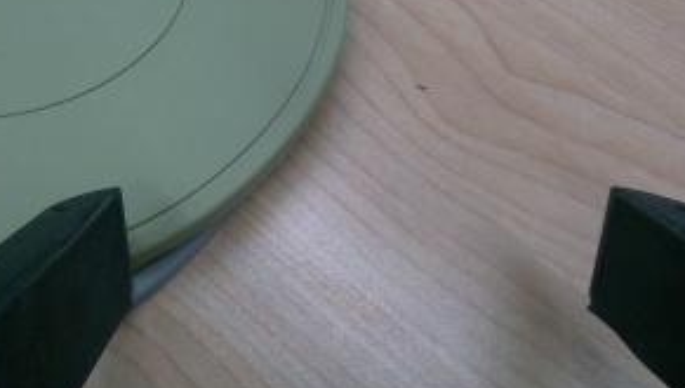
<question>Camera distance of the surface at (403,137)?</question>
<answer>5.0 inches</answer>
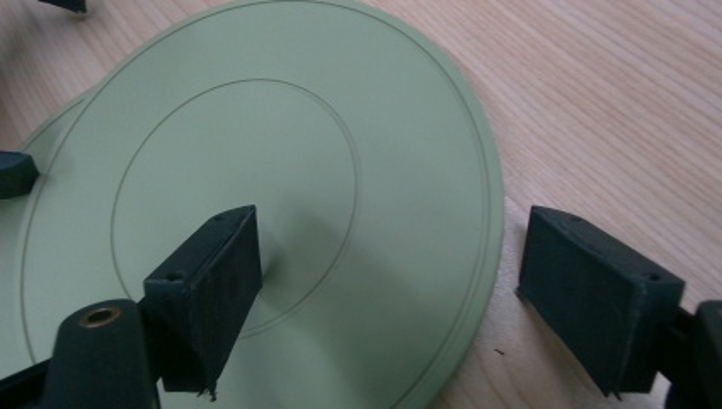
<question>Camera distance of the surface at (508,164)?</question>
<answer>4.5 inches</answer>
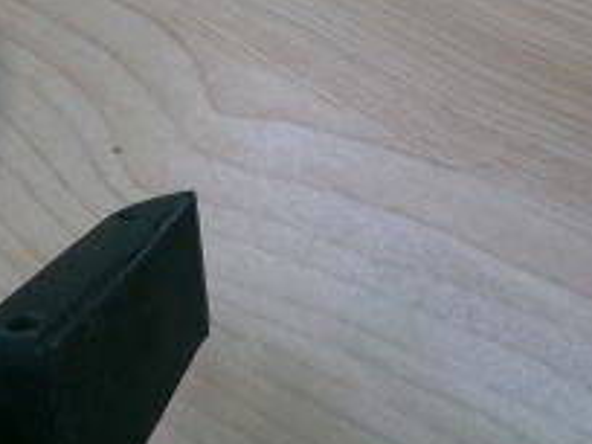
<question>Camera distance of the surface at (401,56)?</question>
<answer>5.7 inches</answer>
